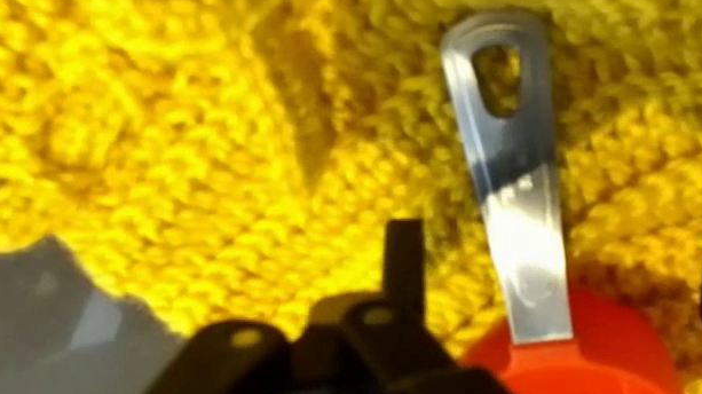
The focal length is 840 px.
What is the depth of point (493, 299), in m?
0.18
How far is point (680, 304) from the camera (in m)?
0.20
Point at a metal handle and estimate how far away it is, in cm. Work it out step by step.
Pixel: (507, 142)
Opposite edges: (473, 182), (558, 172)
Apparent size = √((558 - 473)² + (182 - 172)²) = 86 px
Real size ≈ 1.7 cm
Depth = focal length · real size / apparent size = 840 · 1.7 / 86 = 16.6 cm
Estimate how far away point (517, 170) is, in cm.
16.5
